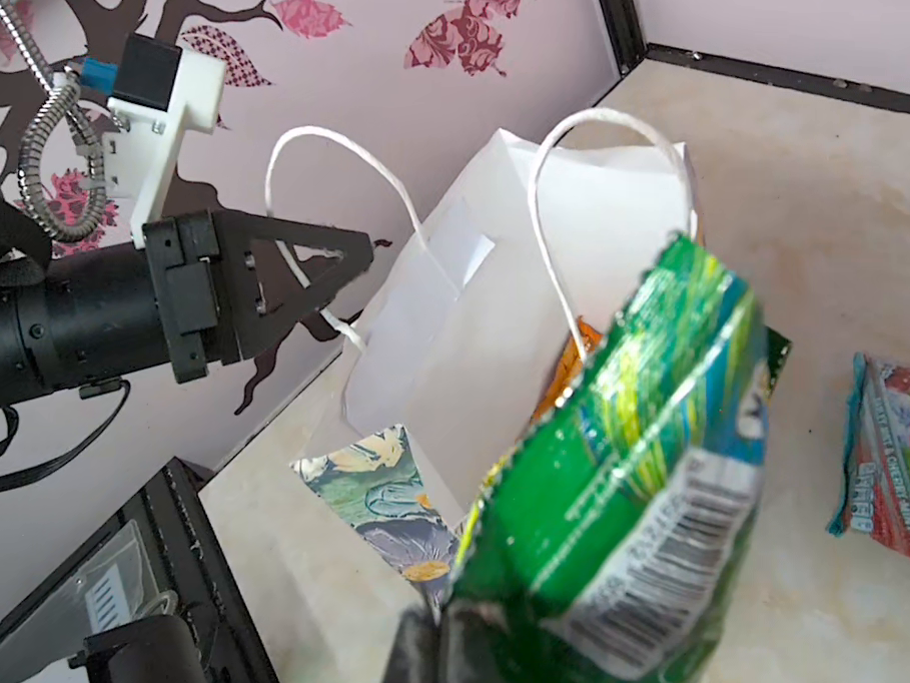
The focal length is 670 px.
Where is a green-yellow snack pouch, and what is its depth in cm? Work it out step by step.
Location: (603, 543)
Edge pixels: (491, 475), (725, 606)
Apparent size = √((725 - 491)² + (606 - 475)²) = 268 px
Real size ≈ 3.5 cm
Depth = focal length · real size / apparent size = 670 · 3.5 / 268 = 8.8 cm
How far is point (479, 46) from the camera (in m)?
0.781
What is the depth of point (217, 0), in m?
0.610
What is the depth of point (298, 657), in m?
0.529
